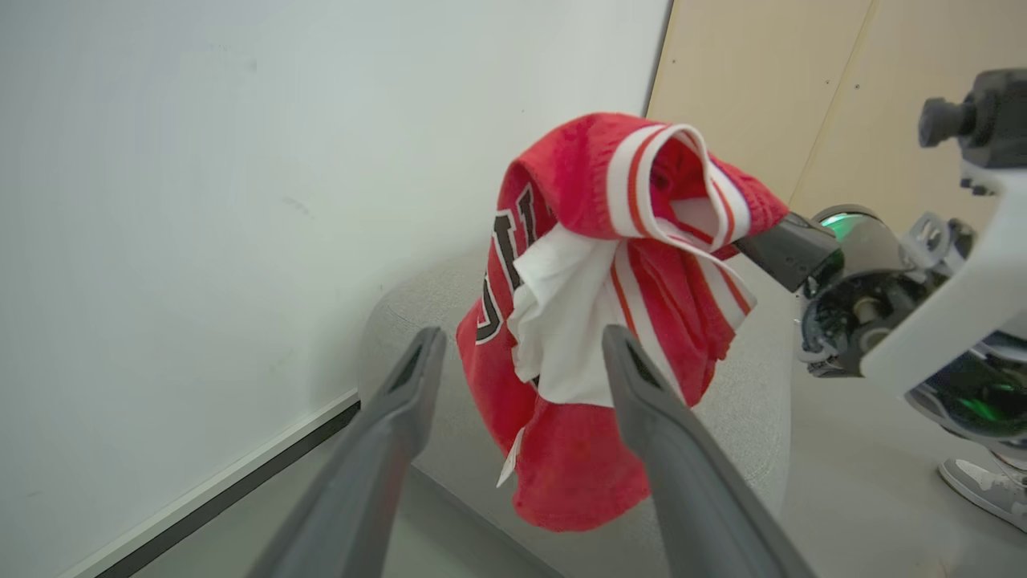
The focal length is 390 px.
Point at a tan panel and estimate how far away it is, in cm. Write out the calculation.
Pixel: (802, 80)
Edges: (667, 36), (830, 102)
Apparent size = sqrt((830 - 667)^2 + (102 - 36)^2) = 176 px
Physical size: about 53.6 cm
Depth = focal length * physical size / apparent size = 390 * 53.6 / 176 = 118.8 cm
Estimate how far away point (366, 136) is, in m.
0.574
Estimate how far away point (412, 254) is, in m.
0.742
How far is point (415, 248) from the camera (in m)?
0.745
